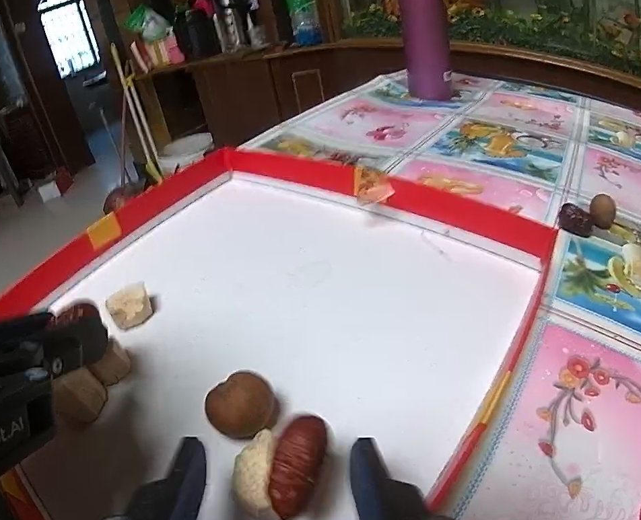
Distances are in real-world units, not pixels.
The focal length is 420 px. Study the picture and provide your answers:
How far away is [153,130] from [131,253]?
199.5cm

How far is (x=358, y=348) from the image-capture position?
180 mm

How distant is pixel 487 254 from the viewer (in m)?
0.230

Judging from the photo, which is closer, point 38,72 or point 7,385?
point 7,385

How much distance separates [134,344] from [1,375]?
0.108 meters

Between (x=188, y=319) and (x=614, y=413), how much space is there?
0.692 feet

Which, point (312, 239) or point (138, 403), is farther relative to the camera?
point (312, 239)

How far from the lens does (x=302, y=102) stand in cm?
150.0

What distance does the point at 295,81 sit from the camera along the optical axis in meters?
1.444

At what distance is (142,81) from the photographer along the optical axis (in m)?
1.804

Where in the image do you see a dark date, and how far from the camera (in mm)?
[574,220], 239 mm

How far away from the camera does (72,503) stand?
0.122m

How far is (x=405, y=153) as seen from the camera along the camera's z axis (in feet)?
1.212

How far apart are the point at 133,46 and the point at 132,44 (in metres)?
0.014

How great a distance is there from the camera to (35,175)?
3248 mm

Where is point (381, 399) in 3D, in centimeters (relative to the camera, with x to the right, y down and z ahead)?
(2.5, 5.4, 15.6)

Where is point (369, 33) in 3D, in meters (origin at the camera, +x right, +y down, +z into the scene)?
(0.193, -0.828, 1.334)

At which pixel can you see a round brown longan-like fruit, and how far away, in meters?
(239, 405), 0.135 meters
